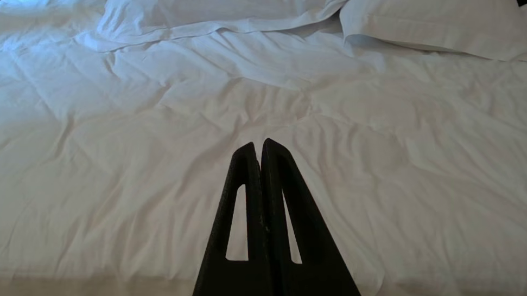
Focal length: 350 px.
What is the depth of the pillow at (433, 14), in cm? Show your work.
Actual size ≈ 40.4 cm
Endpoints: (340, 14), (521, 14)
Apparent size = 521 - 340 = 181 px
Distance from the camera = focal length * actual size / apparent size = 350 * 40.4 / 181 = 78.1 cm
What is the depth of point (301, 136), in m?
0.600
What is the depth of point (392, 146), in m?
0.579
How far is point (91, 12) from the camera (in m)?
1.024
